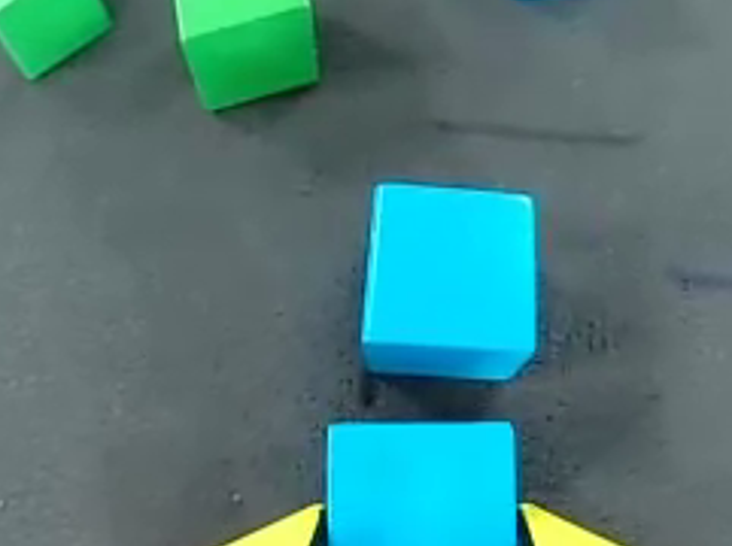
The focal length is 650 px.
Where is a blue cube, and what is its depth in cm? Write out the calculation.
Location: (420, 498)
Endpoints: (326, 514), (514, 514)
Span in pixels = 514 - 326 = 188 px
Actual span ≈ 3.0 cm
Distance from the camera = focal length × actual span / span in pixels = 650 × 3.0 / 188 = 10.4 cm
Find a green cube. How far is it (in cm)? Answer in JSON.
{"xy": [247, 28], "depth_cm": 12.9}
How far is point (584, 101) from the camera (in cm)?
15.9
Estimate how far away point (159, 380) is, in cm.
12.8
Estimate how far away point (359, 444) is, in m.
0.10
